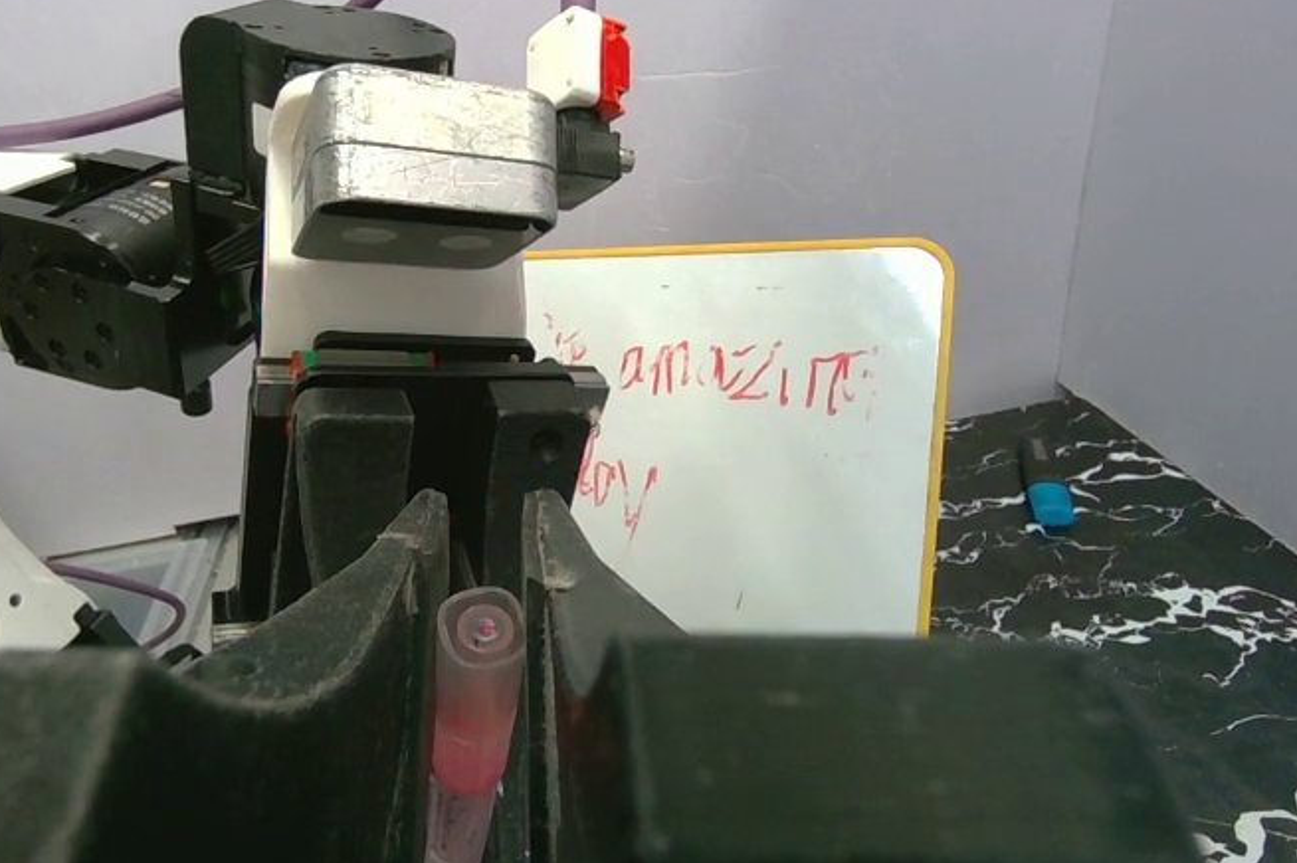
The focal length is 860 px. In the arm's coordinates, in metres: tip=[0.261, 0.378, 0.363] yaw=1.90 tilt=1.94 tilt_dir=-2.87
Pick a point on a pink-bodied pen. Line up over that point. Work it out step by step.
Pink-bodied pen: pixel (482, 630)
Where the gripper would land: below the image
Error right in the image ~ 0.002 m
Error up in the image ~ -0.038 m (measured parallel to the ground, though from here the point appears above the landing spot)
Image right, in the arm's axes = (cos(yaw), sin(yaw)) = (cos(1.90), sin(1.90)) = (-0.323, 0.946)
Image up, in the arm's axes = (-sin(yaw), cos(yaw)) = (-0.946, -0.323)
Move = error right * image right + error up * image up = 0.002 * (-0.323, 0.946) + (-0.038) * (-0.946, -0.323) = (0.035, 0.014) m
Target = tip + move = (0.261, 0.378) + (0.035, 0.014) = (0.296, 0.392) m
Length of the move = sqrt(0.035**2 + 0.014**2) = 0.038 m
Lined up already (within 0.02 m)? 0.038 >= 0.02, so no
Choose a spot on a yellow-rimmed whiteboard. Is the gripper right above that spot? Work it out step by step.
Yellow-rimmed whiteboard: pixel (769, 347)
Where the gripper would land: below the image
Error right in the image ~ 0.137 m
Error up in the image ~ 0.354 m
Image right, in the arm's axes = (cos(yaw), sin(yaw)) = (cos(1.90), sin(1.90)) = (-0.323, 0.946)
Image up, in the arm's axes = (-sin(yaw), cos(yaw)) = (-0.946, -0.323)
Move = error right * image right + error up * image up = 0.137 * (-0.323, 0.946) + 0.354 * (-0.946, -0.323) = (-0.379, 0.015) m
Target = tip + move = (0.261, 0.378) + (-0.379, 0.015) = (-0.118, 0.393) m
Length of the move = sqrt((-0.379)**2 + 0.015**2) = 0.379 m
Lined up (within 0.02 m)? 0.379 >= 0.02, so no
